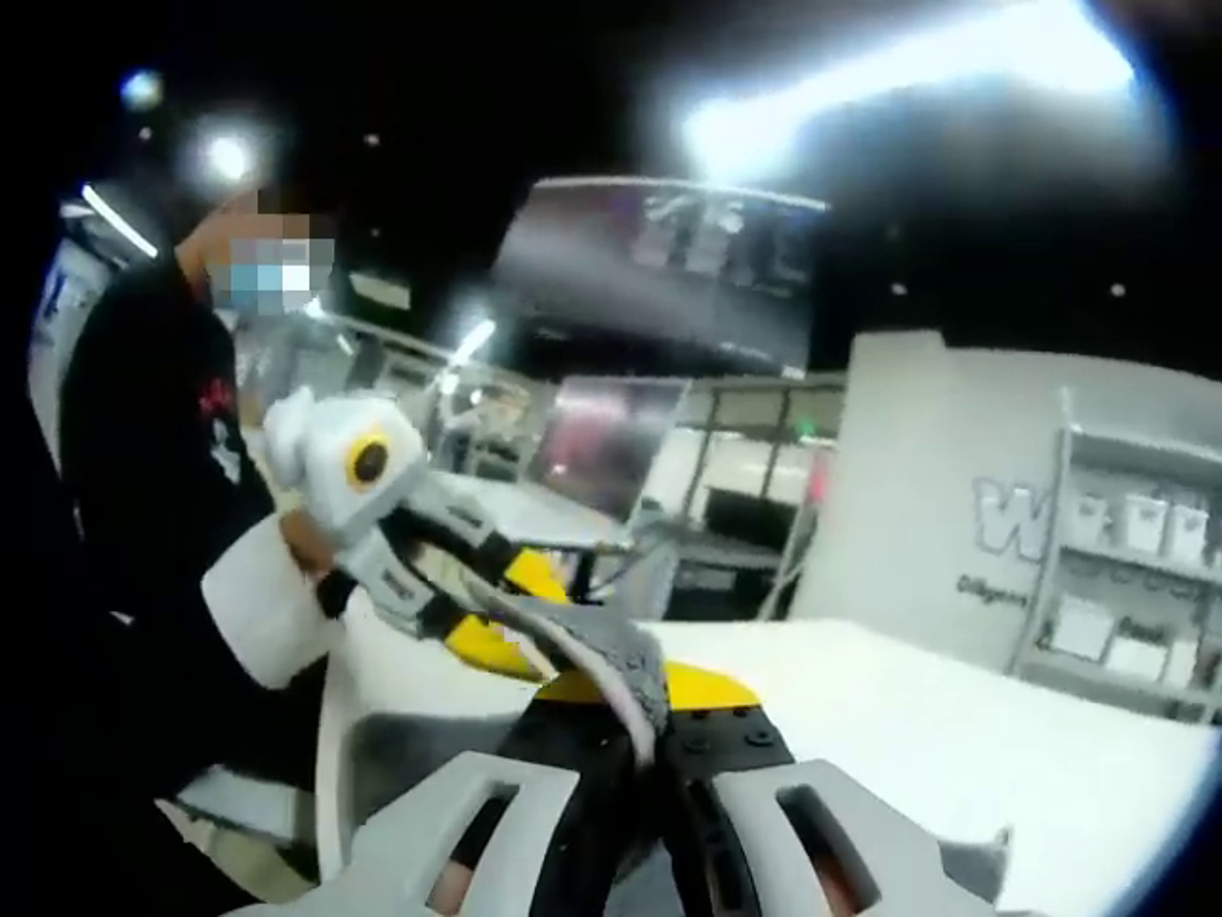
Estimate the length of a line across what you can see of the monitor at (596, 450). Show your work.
Real size ≈ 22.1 cm
Edges: (574, 502), (628, 379)
Apparent size = sqrt((628 - 574)^2 + (502 - 379)^2) = 134 px
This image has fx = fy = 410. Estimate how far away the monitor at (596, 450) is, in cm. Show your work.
Depth = focal length * real size / apparent size = 410 * 22.1 / 134 = 67.6 cm
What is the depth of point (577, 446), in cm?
70.4
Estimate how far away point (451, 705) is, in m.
0.257
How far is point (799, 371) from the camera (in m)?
0.548
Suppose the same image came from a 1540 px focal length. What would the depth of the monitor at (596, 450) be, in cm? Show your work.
Depth = focal length * real size / apparent size = 1540 * 22.1 / 134 = 254.0 cm
